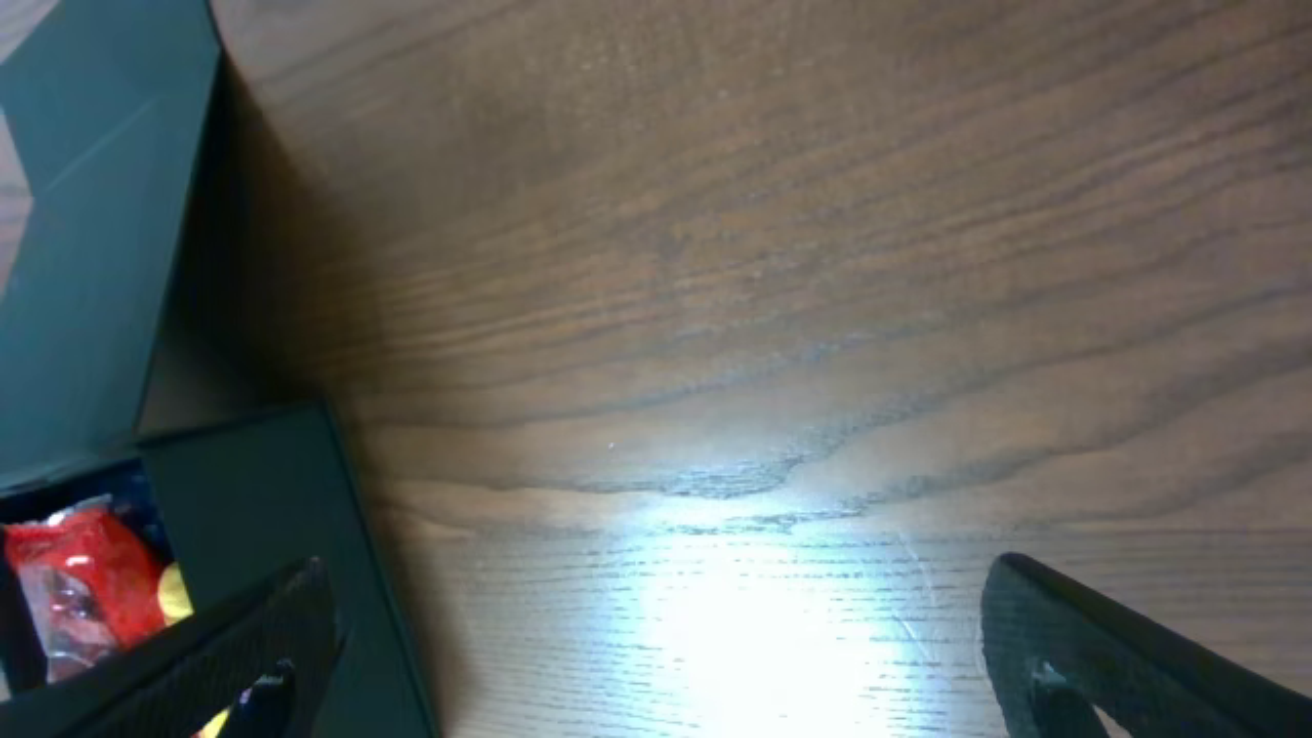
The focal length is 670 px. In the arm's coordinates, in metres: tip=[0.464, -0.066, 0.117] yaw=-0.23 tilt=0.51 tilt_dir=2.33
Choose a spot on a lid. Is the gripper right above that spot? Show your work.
Lid: pixel (107, 60)
Spot straight below the gripper: (822, 418)
Error right in the image ≈ -0.369 m
Error up in the image ≈ 0.150 m
Image right, in the arm's axes = (cos(yaw), sin(yaw)) = (cos(-0.23), sin(-0.23)) = (0.974, -0.228)
Image up, in the arm's axes = (-sin(yaw), cos(yaw)) = (0.228, 0.974)
Move = error right * image right + error up * image up = -0.369 * (0.974, -0.228) + 0.150 * (0.228, 0.974) = (-0.325, 0.230) m
New position = tip + move = (0.464, -0.066) + (-0.325, 0.230) = (0.139, 0.164) m
Length of the move = sqrt((-0.325)^2 + 0.230^2) = 0.398 m
Lined up (within 0.02 m)? 0.398 >= 0.02, so no
